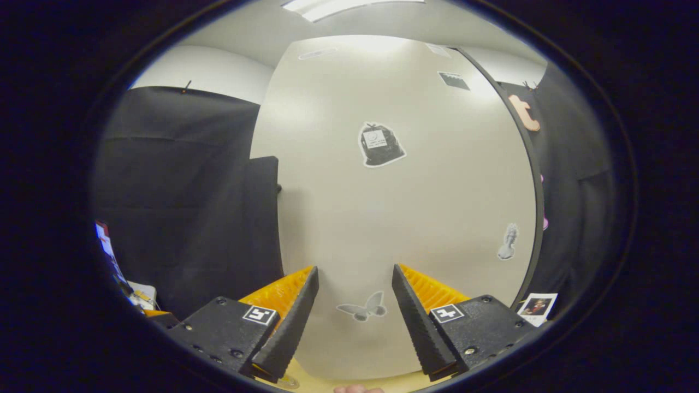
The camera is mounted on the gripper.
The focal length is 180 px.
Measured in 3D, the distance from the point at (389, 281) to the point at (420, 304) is 8.0 centimetres.
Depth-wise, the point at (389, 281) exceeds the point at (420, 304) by 7.6 centimetres.
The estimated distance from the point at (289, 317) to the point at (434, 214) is 15.9 centimetres.
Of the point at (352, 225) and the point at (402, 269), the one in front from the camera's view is the point at (402, 269).
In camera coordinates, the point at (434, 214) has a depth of 16.1 centimetres.
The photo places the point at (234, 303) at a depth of 6.6 centimetres.
